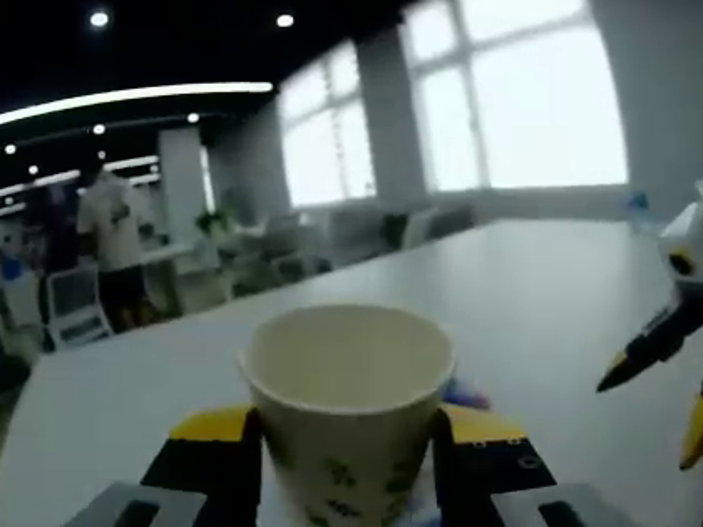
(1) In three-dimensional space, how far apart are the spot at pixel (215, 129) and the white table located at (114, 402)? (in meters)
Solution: Approx. 6.088 meters.
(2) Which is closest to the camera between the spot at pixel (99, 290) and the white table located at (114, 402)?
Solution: The white table located at (114, 402).
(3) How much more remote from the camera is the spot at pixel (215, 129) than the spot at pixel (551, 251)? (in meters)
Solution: Approx. 4.500 meters.
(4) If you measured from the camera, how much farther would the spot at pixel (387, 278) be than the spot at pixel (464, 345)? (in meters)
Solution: Approx. 0.530 meters.
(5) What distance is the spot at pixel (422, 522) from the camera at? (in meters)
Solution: Approx. 0.242 meters.
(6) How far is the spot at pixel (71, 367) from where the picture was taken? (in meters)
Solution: Approx. 0.635 meters.
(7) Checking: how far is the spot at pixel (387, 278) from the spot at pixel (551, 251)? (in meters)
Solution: Approx. 0.607 meters.
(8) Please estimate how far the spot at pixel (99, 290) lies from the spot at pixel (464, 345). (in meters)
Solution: Approx. 2.505 meters.
